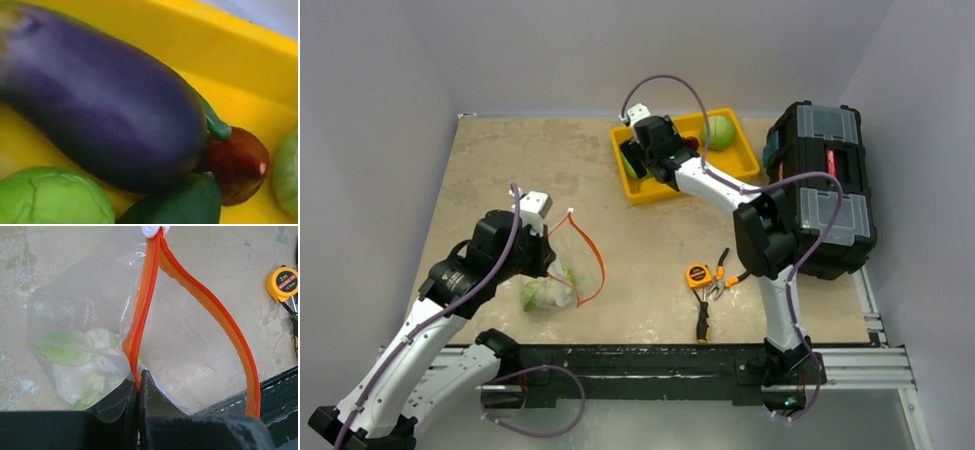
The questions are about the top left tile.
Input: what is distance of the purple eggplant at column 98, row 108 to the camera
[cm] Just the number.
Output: 21.1
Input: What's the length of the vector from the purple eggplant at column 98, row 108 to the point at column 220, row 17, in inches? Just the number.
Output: 4.4
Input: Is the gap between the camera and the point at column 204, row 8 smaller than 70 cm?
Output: yes
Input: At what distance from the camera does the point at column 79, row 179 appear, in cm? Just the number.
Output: 20.8
